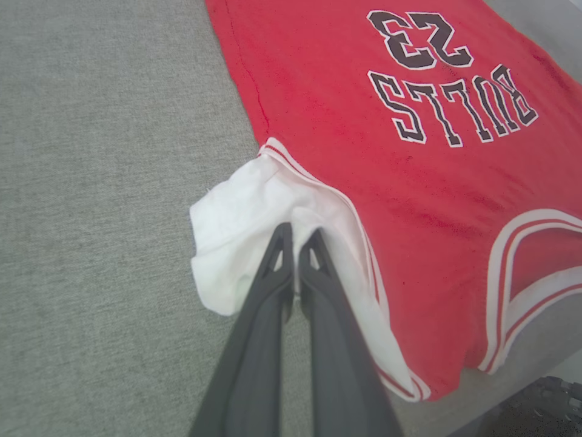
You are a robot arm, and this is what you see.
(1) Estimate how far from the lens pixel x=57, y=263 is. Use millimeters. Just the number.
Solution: 151
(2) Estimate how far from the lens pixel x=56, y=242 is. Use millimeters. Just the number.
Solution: 153
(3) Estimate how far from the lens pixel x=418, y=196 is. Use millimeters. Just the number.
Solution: 195
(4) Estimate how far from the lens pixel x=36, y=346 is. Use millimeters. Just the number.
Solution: 139
